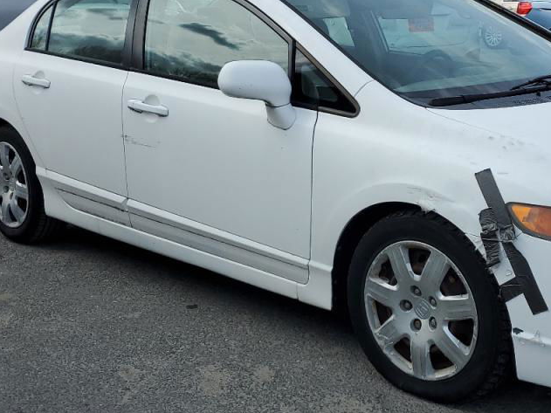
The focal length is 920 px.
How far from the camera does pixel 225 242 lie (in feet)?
13.4

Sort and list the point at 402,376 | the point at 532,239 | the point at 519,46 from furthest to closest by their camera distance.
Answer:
the point at 519,46 → the point at 402,376 → the point at 532,239

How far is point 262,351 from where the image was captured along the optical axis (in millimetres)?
3985

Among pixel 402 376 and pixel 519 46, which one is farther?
pixel 519 46

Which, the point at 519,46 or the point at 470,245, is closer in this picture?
the point at 470,245

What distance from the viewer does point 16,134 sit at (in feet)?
17.5

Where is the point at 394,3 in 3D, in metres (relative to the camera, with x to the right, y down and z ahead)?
(0.55, -0.93, 4.20)

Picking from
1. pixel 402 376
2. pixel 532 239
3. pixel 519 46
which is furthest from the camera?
pixel 519 46

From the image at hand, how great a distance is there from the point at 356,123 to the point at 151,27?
1401mm

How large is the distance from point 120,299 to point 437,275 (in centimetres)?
199

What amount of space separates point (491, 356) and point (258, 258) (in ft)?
3.94

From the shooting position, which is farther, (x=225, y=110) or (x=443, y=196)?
(x=225, y=110)

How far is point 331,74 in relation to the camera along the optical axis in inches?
143

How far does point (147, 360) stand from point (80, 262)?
4.87ft

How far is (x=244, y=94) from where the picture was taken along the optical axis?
3610mm

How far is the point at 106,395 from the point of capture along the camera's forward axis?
3.64 m

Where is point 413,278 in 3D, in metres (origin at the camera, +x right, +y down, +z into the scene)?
(0.50, 0.26, 3.32)

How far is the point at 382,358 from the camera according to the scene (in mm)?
3530

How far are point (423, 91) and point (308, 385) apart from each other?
124cm

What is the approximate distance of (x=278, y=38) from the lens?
12.6 feet

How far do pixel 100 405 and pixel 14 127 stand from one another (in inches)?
87.9

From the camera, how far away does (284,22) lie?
383 cm

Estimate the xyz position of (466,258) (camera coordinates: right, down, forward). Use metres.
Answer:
(0.65, 0.18, 3.11)
